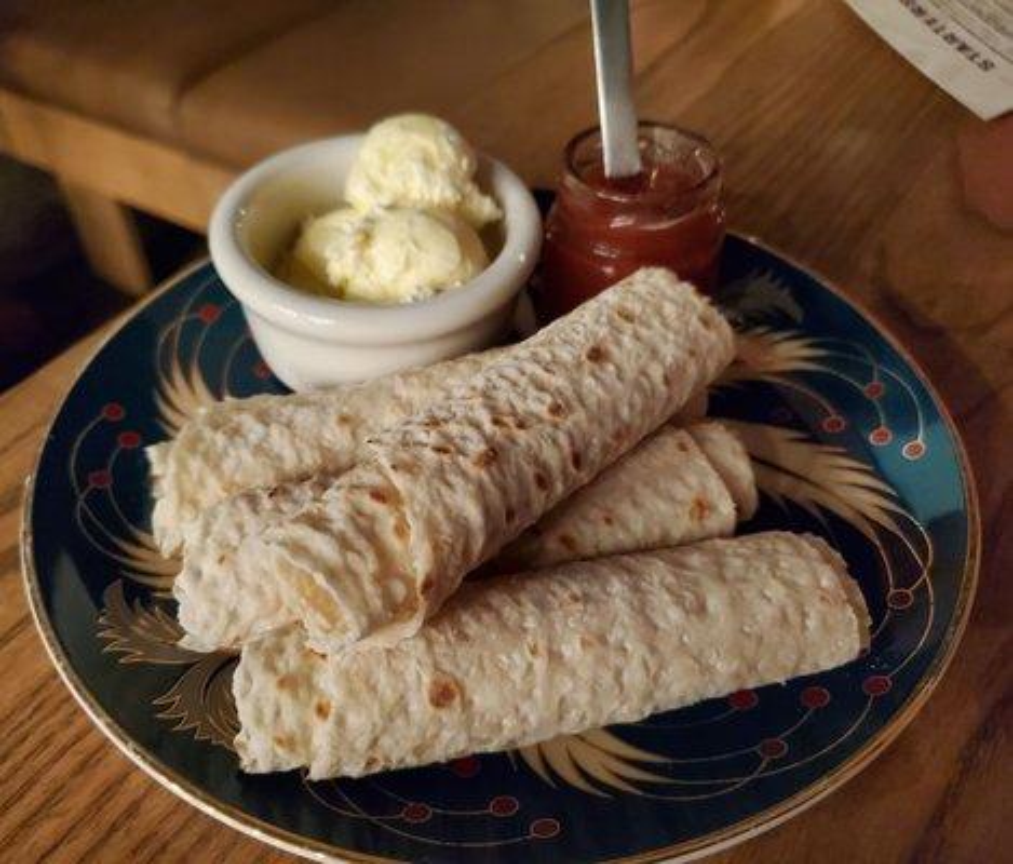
> In the real world, how long is the butter scoop near x=383, y=255?
a: 5.3 centimeters b: 12.0 centimeters c: 7.9 centimeters
a
> In the real world, how long is the flatbread roll near x=554, y=657?
a: 5.5 centimeters b: 8.7 centimeters c: 13.8 centimeters
c
> In the real world, how long is the jar rim near x=640, y=135?
a: 8.3 centimeters b: 4.2 centimeters
b
> Find the distance between the butter scoop near x=383, y=255 and the jar rim near x=640, y=135.
a: 5.7 centimeters b: 8.9 centimeters
b
> How wide is the flatbread roll near x=554, y=657, for grasping purposes?
a: 6.1 centimeters b: 3.5 centimeters
b
> The jar rim near x=640, y=135 — depth?
a: 25.0 centimeters b: 80.1 centimeters c: 143.4 centimeters d: 44.7 centimeters
d
> 8.8 centimeters wide hole, the glass jar pass or not
a: No b: Yes
b
